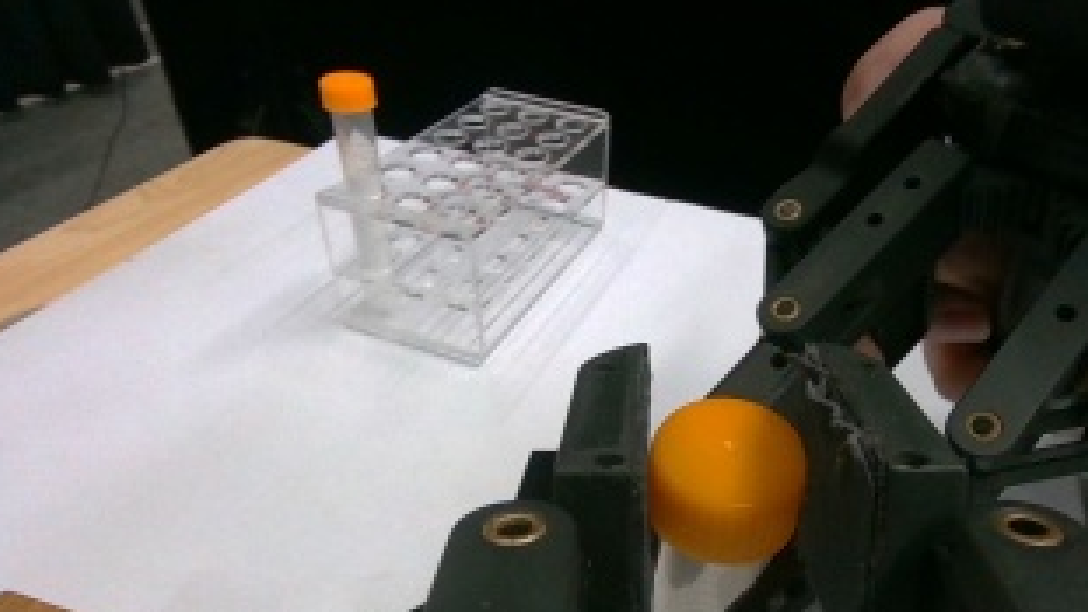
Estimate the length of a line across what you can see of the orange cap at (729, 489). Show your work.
Physical span ≈ 2.0 cm
Opposite edges: (729, 400), (729, 561)
Apparent span = 561 − 400 = 161 px
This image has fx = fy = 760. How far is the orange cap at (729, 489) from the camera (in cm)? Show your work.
Distance from the camera = focal length × physical span ÷ apparent span = 760 × 2.0 ÷ 161 = 9.4 cm
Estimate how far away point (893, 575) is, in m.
0.074
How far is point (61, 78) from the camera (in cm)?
201.5
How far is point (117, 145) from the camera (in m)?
1.878
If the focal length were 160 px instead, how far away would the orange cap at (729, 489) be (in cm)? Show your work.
Distance from the camera = focal length × physical span ÷ apparent span = 160 × 2.0 ÷ 161 = 2.0 cm
